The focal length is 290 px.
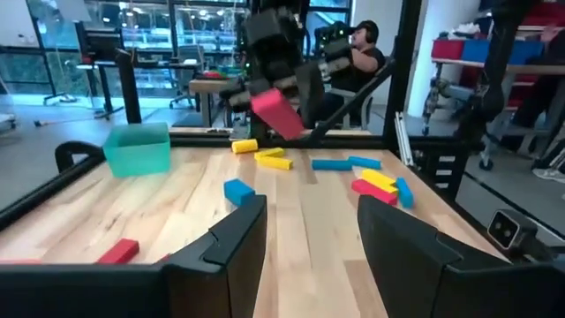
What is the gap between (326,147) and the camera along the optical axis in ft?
2.638

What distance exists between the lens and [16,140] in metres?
3.212

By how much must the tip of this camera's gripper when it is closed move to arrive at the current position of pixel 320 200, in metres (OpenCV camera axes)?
(0.056, 0.053, 0.421)

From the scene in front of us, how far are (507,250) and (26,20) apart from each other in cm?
526.5

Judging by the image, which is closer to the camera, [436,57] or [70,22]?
[436,57]

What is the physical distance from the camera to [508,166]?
2892mm

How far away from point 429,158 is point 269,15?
2.157 ft

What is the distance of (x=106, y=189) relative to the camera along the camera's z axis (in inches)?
21.37

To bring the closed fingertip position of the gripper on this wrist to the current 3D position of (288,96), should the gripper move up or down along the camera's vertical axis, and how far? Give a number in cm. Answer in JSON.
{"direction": "up", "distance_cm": 10.8}

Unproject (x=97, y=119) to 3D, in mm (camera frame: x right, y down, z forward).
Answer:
(-2689, -605, 4061)

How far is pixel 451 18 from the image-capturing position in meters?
3.563

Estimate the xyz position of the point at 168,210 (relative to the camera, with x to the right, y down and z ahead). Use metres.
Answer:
(-0.198, 0.083, 0.483)

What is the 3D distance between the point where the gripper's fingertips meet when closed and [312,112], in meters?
0.258

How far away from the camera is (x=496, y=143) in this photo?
9.890 ft

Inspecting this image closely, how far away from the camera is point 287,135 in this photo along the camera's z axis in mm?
349

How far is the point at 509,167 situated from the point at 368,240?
357.3 cm

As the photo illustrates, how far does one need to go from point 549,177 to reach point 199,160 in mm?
3347

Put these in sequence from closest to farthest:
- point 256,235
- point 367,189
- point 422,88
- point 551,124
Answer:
point 256,235, point 367,189, point 551,124, point 422,88

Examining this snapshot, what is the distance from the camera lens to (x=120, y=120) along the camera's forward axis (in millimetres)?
3912

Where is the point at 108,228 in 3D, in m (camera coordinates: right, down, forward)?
(-0.269, 0.101, 0.431)

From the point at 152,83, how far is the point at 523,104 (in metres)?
4.636

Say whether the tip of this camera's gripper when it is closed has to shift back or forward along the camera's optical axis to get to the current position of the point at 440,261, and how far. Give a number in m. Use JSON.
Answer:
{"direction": "back", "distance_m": 0.049}

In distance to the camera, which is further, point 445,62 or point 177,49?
point 177,49

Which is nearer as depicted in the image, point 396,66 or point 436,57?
point 396,66

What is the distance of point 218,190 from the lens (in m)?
0.556

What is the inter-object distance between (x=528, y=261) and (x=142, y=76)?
470.7 cm

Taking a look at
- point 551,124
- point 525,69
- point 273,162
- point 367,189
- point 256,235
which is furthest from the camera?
point 551,124
